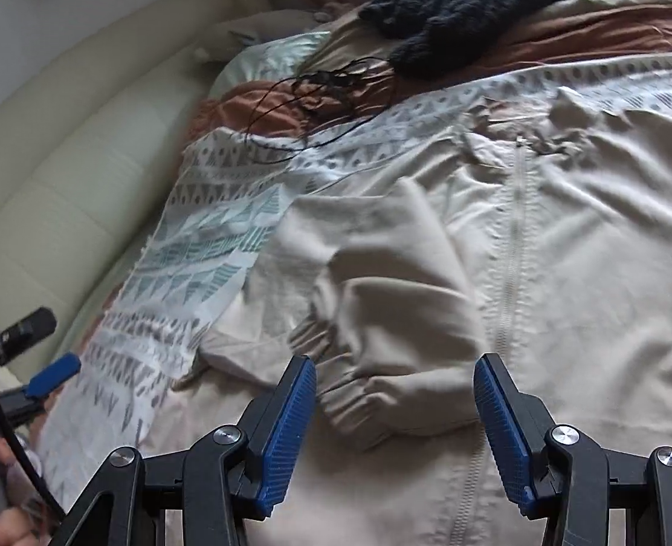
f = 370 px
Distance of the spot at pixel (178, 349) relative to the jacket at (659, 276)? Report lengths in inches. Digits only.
19.9
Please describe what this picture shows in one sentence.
A black gripper with blue-padded fingers is positioned over a beige zippered garment with a folded sleeve, which is spread out on a patterned white cover, with a black cable and other fabrics lying behind it.
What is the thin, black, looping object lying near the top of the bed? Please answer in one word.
Cable
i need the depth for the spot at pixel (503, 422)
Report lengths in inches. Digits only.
3.1
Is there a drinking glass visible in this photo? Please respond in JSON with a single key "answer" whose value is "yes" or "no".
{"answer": "no"}
